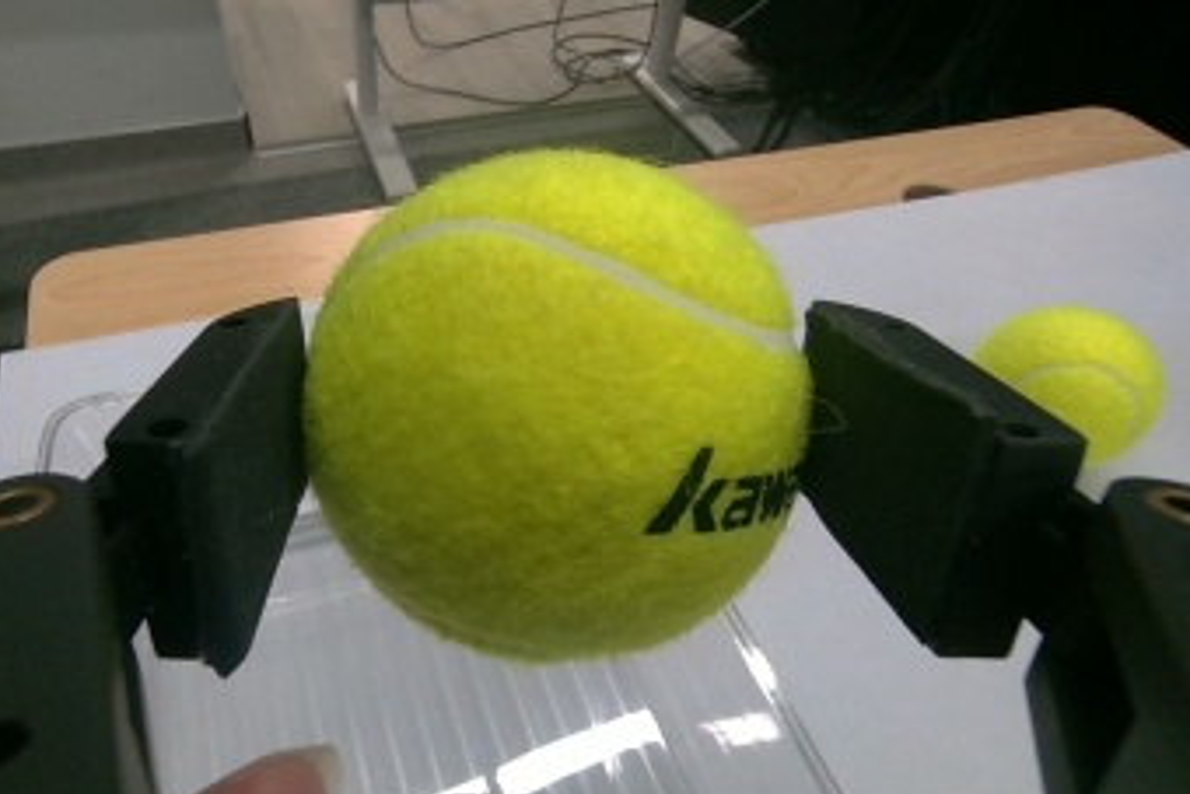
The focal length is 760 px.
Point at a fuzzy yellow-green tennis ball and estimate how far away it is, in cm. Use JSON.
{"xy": [558, 397], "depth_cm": 6.7}
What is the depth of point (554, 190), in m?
0.075
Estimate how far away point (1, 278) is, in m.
1.401
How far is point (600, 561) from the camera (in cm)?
7.1
